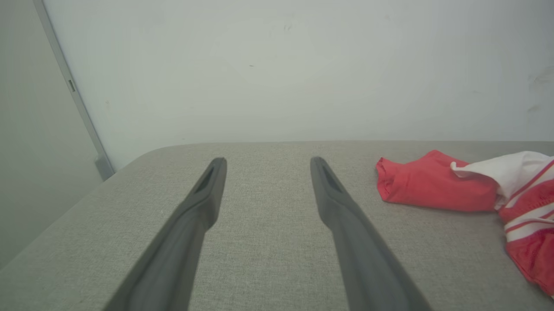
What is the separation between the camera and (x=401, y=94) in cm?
61.6

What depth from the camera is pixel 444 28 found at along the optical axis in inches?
20.93

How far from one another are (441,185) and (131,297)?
324mm

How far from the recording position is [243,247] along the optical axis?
244 mm

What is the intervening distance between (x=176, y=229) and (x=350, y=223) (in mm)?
56

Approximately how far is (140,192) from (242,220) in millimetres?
207

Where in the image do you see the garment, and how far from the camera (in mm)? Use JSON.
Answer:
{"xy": [437, 183], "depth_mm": 263}

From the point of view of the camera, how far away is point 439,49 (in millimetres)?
554

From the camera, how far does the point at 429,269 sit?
0.205m

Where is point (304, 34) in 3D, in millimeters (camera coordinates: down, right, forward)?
(-312, 78, 569)

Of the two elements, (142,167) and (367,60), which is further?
(367,60)

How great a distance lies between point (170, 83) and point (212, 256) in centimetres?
59.8

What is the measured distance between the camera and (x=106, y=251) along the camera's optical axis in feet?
0.838

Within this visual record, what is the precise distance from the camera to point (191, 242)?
6.6cm

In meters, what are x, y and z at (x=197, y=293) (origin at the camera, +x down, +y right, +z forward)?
(0.143, -0.077, 0.205)

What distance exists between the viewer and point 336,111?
2.146ft

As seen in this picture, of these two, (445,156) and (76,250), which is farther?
(445,156)

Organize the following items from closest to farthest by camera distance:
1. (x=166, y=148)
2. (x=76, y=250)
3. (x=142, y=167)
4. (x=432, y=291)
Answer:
(x=432, y=291) < (x=76, y=250) < (x=142, y=167) < (x=166, y=148)
